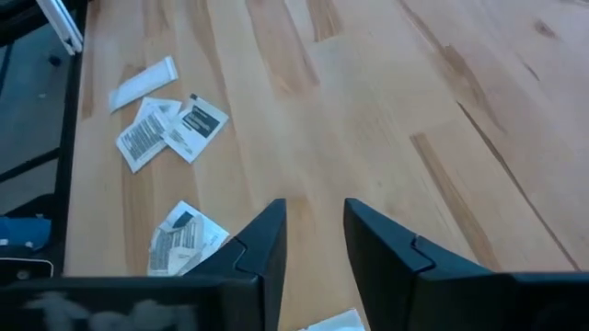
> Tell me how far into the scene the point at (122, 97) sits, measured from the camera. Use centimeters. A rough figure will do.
34 centimetres.
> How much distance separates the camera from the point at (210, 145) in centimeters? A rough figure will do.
Around 27 centimetres.
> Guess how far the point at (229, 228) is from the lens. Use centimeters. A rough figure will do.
24 centimetres, roughly.
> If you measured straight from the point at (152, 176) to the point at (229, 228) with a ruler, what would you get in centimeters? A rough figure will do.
About 10 centimetres, straight-line.
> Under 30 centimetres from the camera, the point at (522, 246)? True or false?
True.
